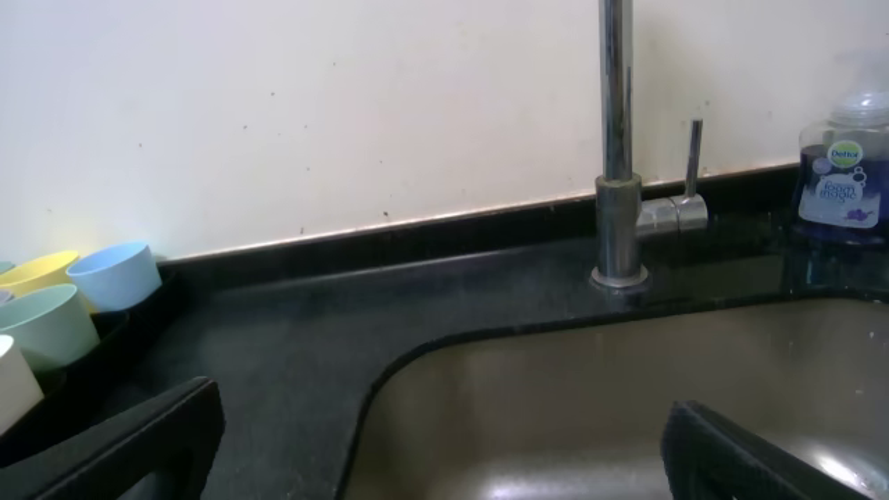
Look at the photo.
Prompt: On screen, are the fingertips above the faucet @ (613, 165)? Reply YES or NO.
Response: NO

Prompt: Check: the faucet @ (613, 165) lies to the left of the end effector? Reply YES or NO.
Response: NO

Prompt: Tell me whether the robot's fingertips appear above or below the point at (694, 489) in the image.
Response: above

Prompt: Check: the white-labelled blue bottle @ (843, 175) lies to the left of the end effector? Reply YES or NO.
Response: NO

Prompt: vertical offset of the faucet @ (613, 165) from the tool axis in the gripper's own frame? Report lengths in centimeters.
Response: 3.6 cm down

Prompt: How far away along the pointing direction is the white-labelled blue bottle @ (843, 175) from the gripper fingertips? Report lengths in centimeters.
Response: roughly 29.6 cm

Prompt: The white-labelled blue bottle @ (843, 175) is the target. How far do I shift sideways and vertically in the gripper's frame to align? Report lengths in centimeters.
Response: 32.8 cm right; 4.7 cm down

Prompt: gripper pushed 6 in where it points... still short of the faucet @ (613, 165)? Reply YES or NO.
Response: YES

